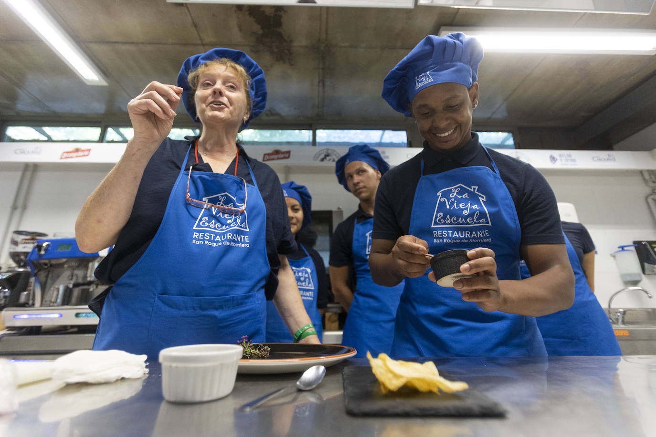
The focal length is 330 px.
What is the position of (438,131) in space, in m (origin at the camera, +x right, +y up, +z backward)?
(0.43, 0.34, -1.26)

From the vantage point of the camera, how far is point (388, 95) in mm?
1428

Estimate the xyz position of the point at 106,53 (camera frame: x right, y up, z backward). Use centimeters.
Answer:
(-252, 188, -372)

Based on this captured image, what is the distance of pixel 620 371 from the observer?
2.51 feet

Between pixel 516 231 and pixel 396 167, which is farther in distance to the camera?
pixel 396 167

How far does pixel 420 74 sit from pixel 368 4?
159 centimetres

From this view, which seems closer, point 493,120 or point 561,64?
point 561,64

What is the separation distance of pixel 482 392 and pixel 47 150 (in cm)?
500

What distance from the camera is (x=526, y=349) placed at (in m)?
1.06

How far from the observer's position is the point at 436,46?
3.97ft

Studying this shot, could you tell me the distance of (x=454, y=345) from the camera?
1.04 metres

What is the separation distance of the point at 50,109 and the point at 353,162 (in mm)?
4741

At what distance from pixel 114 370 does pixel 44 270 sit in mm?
2772

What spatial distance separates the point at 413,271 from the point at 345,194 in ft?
11.7

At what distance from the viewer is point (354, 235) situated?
8.92ft

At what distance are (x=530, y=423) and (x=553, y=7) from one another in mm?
2940

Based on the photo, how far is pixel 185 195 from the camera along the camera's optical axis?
3.64 feet

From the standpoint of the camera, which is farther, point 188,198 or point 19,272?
point 19,272

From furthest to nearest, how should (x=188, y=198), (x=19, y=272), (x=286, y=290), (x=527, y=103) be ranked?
1. (x=527, y=103)
2. (x=19, y=272)
3. (x=286, y=290)
4. (x=188, y=198)

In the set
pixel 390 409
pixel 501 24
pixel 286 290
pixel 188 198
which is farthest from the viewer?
pixel 501 24

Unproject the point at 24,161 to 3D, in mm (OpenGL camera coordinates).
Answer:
(-3608, 677, -3877)

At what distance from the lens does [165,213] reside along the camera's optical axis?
1.04 metres

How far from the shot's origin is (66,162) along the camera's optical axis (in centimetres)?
383
